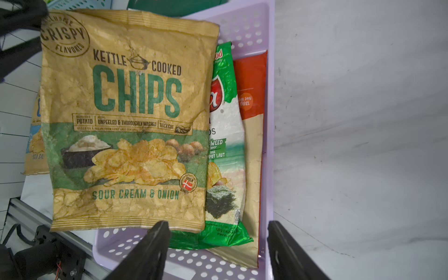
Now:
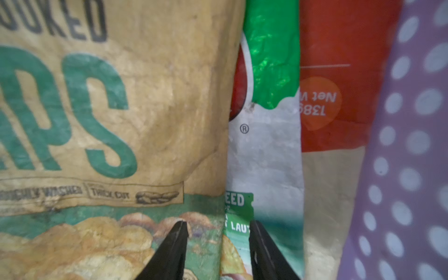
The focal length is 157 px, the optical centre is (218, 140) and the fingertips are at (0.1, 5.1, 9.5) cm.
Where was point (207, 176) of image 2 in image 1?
[201, 120]
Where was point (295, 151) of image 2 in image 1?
[238, 116]
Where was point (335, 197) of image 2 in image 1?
[255, 134]
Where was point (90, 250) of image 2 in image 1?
[151, 156]
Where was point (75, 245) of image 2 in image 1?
[146, 152]
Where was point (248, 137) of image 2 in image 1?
[223, 113]
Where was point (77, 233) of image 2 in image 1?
[148, 146]
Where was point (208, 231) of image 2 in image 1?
[202, 152]
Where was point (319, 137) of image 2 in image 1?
[247, 113]
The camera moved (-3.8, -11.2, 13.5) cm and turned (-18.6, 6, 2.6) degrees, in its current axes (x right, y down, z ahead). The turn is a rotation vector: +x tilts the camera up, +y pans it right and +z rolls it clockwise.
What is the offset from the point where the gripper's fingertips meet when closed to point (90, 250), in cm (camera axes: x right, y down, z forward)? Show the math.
Match in image 1: (151, 156)
Lens distortion: small
With the camera's turn undone = (151, 156) rotated by (18.6, -6, -2.6) degrees = (129, 108)
Shift in y = 108 − 250 = -142 px
Pixels from centre = 108 − 140 = -32 px
Depth = (focal length × move down − pixels from centre × move ahead) ÷ shift = (157 × (-11.2) − (-32) × 13.5) ÷ (-142) = (-1758.4 − (-432)) ÷ (-142) = -1326.4 ÷ (-142) = 9.3 cm
Right of the camera ≈ -7.6 cm
Down from the camera ≈ 6.2 cm
Offset = (right, down, depth) − fingertips = (-7.6, 6.2, 9.3) − (0.1, 5.1, 9.5) = (-7.7, 1.1, -0.2) cm
Between the fingers? no
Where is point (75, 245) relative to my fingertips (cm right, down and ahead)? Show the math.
Match in image 1: (146, 152)
Lens distortion: small
With the camera's turn undone = (146, 152) rotated by (18.6, -6, -2.6) degrees = (122, 103)
Shift in y = 103 − 245 = -142 px
Pixels from centre = 103 − 140 = -37 px
Depth = (focal length × move down − pixels from centre × move ahead) ÷ shift = (157 × (-11.2) − (-37) × 13.5) ÷ (-142) = (-1758.4 − (-499.5)) ÷ (-142) = -1258.9 ÷ (-142) = 8.9 cm
Right of the camera ≈ -8.1 cm
Down from the camera ≈ 5.6 cm
Offset = (right, down, depth) − fingertips = (-8.1, 5.6, 8.9) − (0.1, 5.1, 9.5) = (-8.2, 0.5, -0.6) cm
Between the fingers? no
